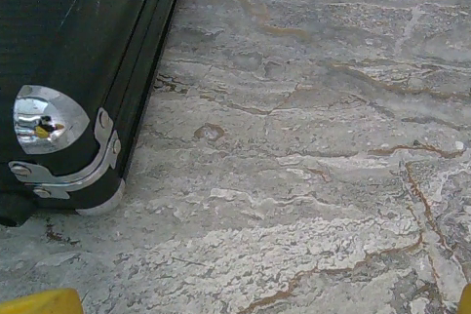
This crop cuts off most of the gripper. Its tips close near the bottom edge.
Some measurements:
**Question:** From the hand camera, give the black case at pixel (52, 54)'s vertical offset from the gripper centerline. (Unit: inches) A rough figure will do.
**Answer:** 2 in up

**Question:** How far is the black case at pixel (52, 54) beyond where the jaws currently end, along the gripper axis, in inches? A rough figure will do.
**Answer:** About 2 in

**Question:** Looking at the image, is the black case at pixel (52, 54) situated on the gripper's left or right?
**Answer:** Left

